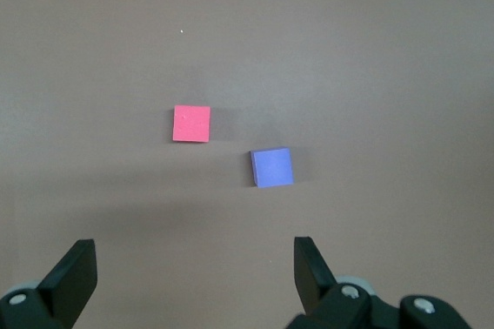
How far should the jaws open to grab the red block in inches?
Answer:
2.4 inches
I'd like to know the distance between the red block at (191,124) and the purple cube at (271,167). Use inches.
Answer:
5.9 inches
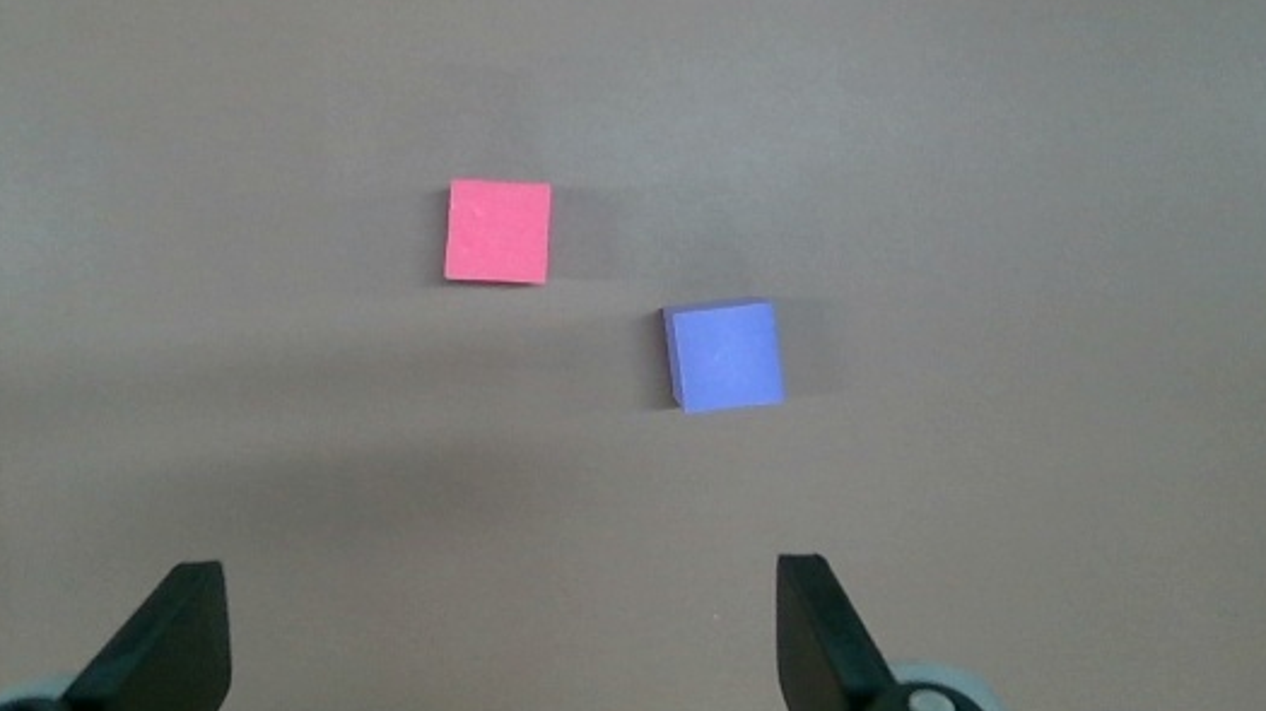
How far should the jaws open to grab the loose red cube at (495,234) in inches?
Answer:
2.3 inches
I'd like to know the distance between the loose red cube at (495,234) and the purple cube at (722,353). Use inches.
Answer:
5.9 inches
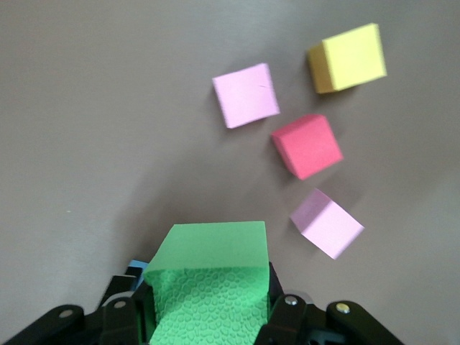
How far should the jaws open to grab the yellow block at (348,57) in inches?
Answer:
2.5 inches
I'd like to know the distance between the yellow block at (348,57) and the green block at (210,277). Use inches.
Answer:
12.0 inches
